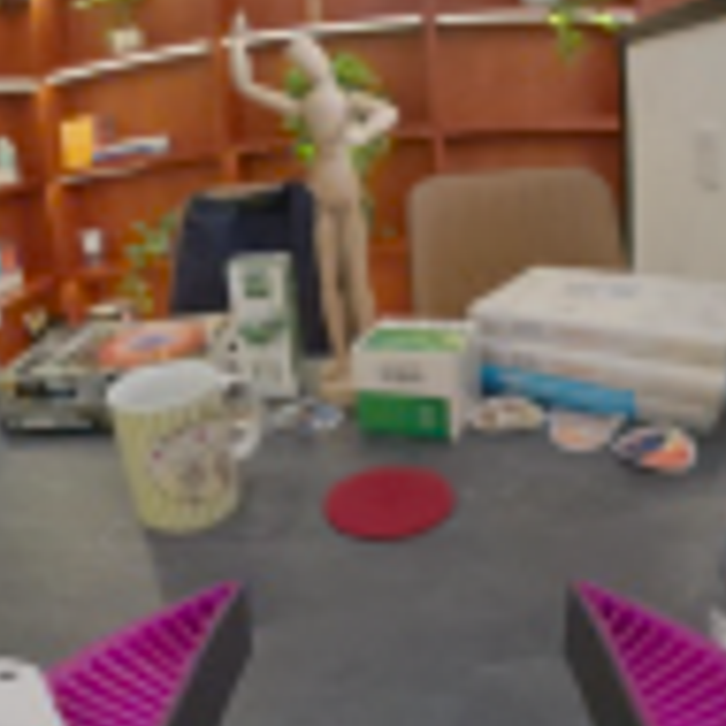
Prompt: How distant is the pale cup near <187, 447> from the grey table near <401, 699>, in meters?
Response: 0.21

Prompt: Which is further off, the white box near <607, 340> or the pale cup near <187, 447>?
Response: white box

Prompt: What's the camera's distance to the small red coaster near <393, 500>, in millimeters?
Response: 448

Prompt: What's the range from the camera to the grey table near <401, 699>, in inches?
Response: 11

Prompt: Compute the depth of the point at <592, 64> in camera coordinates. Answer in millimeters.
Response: 2265

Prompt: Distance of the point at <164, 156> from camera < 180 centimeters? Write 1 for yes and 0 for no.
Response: 0

